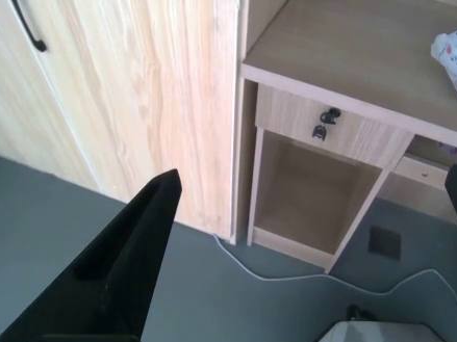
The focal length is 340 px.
What size is the keyed drawer along its longest edge (cm)? Digits only.
Answer: 26.1
